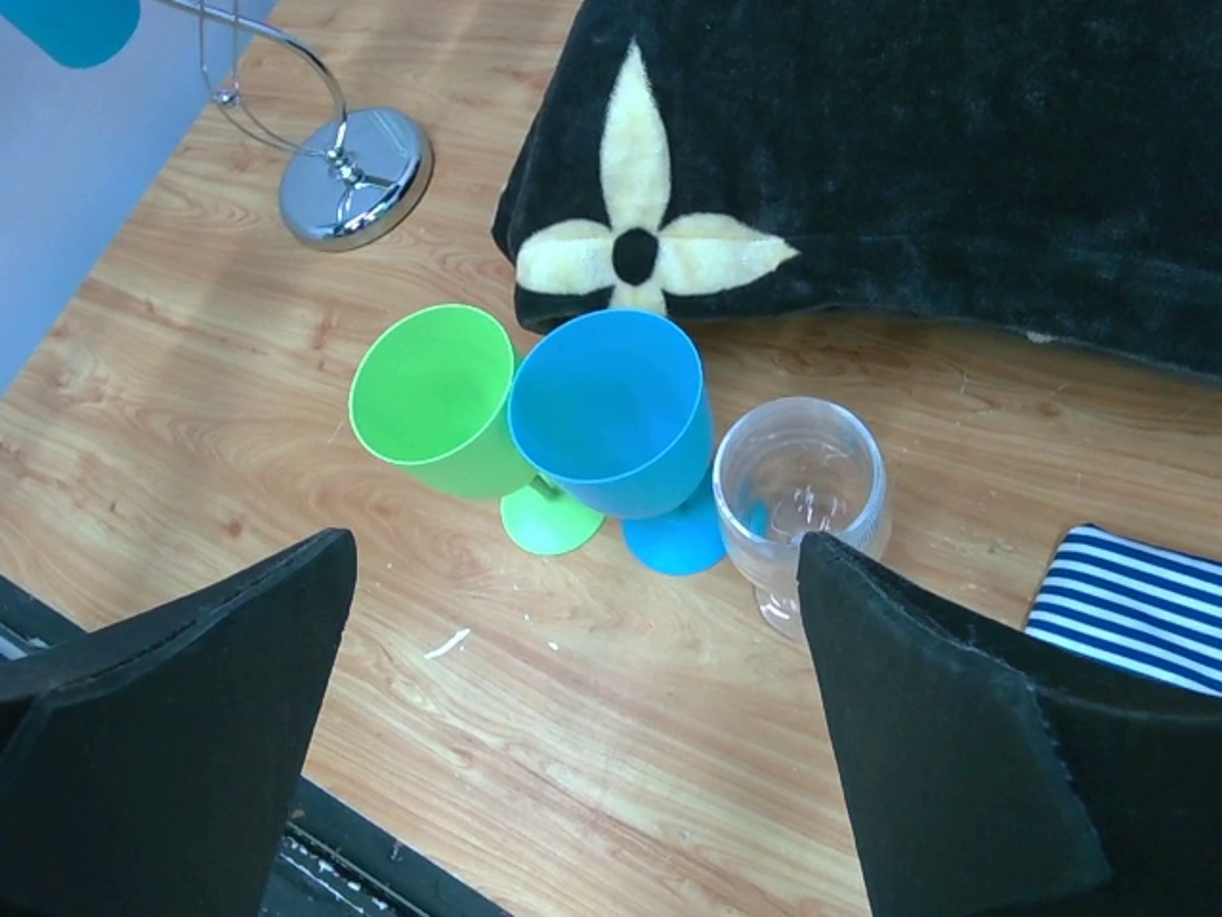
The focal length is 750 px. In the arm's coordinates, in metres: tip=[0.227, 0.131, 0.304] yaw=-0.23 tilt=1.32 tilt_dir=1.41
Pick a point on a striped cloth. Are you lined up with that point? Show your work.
Striped cloth: at (1127, 602)
Going straight down, the gripper lands at: (742, 709)
Error right in the picture ≈ 0.192 m
Error up in the picture ≈ 0.040 m
Picture right, in the arm's axes = (cos(yaw), sin(yaw)) = (cos(-0.23), sin(-0.23)) = (0.974, -0.228)
Picture up, in the arm's axes = (-sin(yaw), cos(yaw)) = (0.228, 0.974)
Move = error right × picture right + error up × picture up = 0.192 × (0.974, -0.228) + 0.040 × (0.228, 0.974) = (0.196, -0.005) m
Goal = tip + move = (0.227, 0.131) + (0.196, -0.005) = (0.423, 0.126) m
Distance to move = √(0.196² + (-0.005)²) = 0.196 m
Lined up (within 0.02 m)? 0.196 ≥ 0.02, so no
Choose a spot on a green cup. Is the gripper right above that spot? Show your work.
Green cup: at (434, 381)
Going straight down, the gripper lands at: (742, 709)
Error right in the picture ≈ -0.130 m
Error up in the picture ≈ 0.152 m
Picture right, in the arm's axes = (cos(yaw), sin(yaw)) = (cos(-0.23), sin(-0.23)) = (0.974, -0.228)
Picture up, in the arm's axes = (-sin(yaw), cos(yaw)) = (0.228, 0.974)
Move = error right × picture right + error up × picture up = -0.130 × (0.974, -0.228) + 0.152 × (0.228, 0.974) = (-0.092, 0.178) m
Goal = tip + move = (0.227, 0.131) + (-0.092, 0.178) = (0.135, 0.309) m
Distance to move = √((-0.092)² + 0.178²) = 0.200 m
Lined up (within 0.02 m)? 0.200 ≥ 0.02, so no
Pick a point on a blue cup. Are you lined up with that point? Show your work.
Blue cup: at (608, 400)
Going straight down, the gripper lands at: (742, 709)
Error right in the picture ≈ -0.042 m
Error up in the picture ≈ 0.135 m
Picture right, in the arm's axes = (cos(yaw), sin(yaw)) = (cos(-0.23), sin(-0.23)) = (0.974, -0.228)
Picture up, in the arm's axes = (-sin(yaw), cos(yaw)) = (0.228, 0.974)
Move = error right × picture right + error up × picture up = -0.042 × (0.974, -0.228) + 0.135 × (0.228, 0.974) = (-0.010, 0.141) m
Goal = tip + move = (0.227, 0.131) + (-0.010, 0.141) = (0.217, 0.272) m
Distance to move = √((-0.010)² + 0.141²) = 0.141 m
Lined up (within 0.02 m)? 0.141 ≥ 0.02, so no
